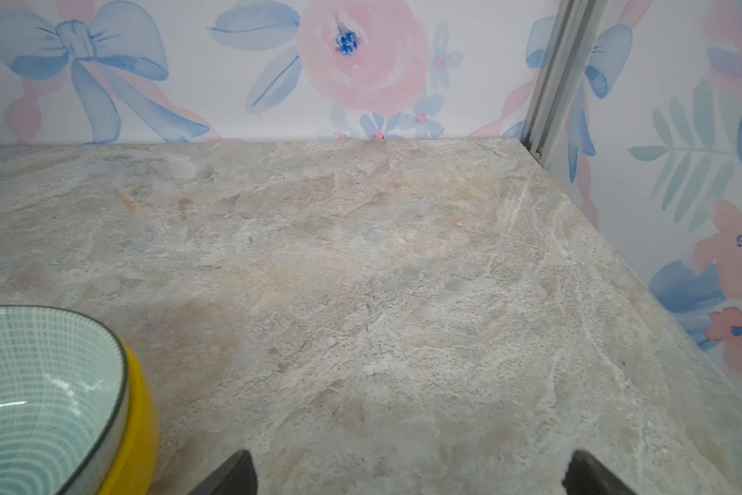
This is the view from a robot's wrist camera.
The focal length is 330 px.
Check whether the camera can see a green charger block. Nope
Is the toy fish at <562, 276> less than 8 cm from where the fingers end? I don't see any toy fish in this image.
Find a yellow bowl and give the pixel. <129, 446>
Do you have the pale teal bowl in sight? Yep
